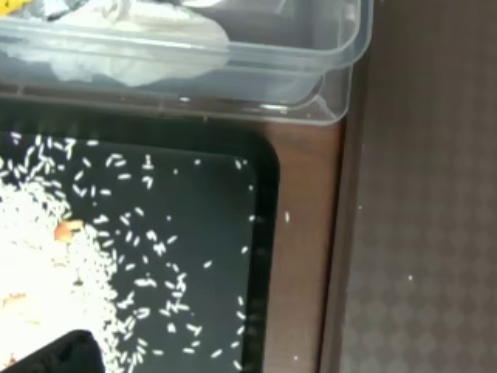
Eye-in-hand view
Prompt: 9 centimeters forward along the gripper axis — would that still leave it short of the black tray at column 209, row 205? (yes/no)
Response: yes

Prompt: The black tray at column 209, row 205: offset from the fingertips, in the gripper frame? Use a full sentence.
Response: In the gripper frame, the offset from the fingertips to the black tray at column 209, row 205 is 7 centimeters left, 8 centimeters down and 20 centimeters forward.

